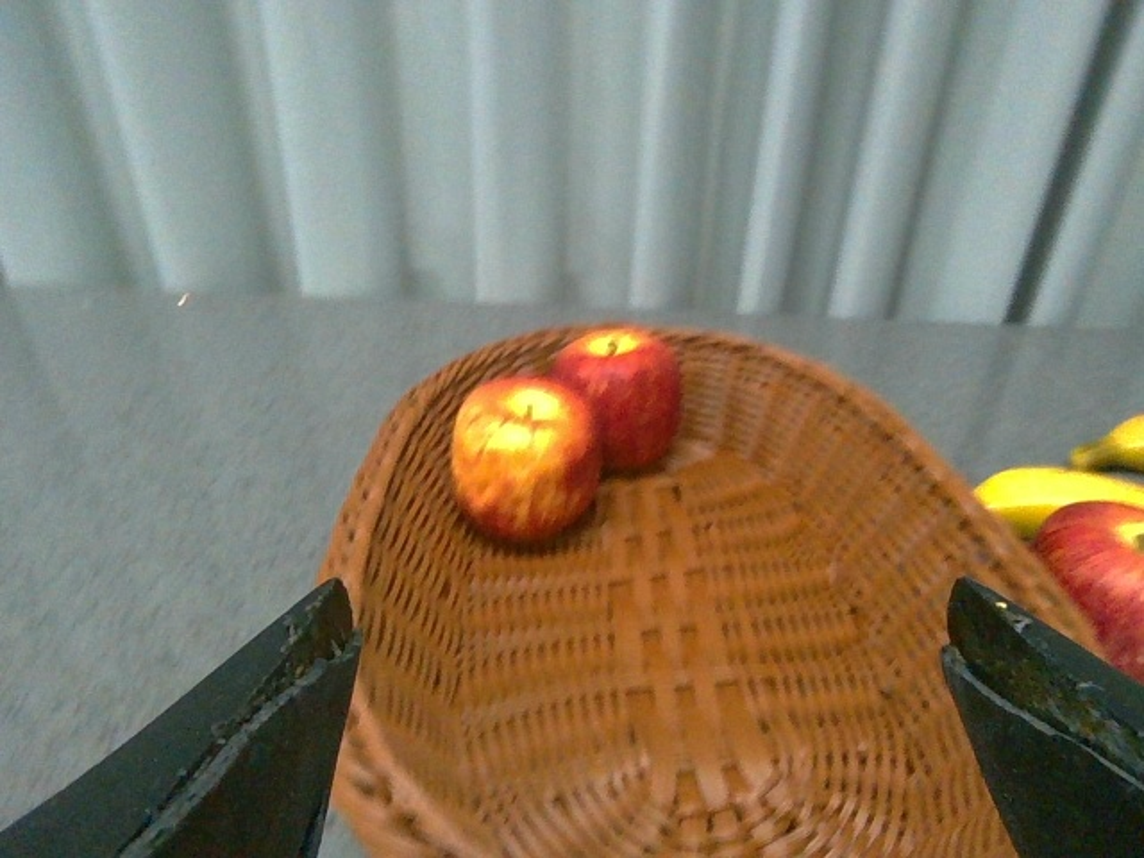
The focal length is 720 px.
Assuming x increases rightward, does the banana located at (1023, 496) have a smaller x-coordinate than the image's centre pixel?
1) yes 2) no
2
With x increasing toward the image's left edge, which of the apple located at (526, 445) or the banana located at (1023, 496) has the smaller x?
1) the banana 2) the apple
1
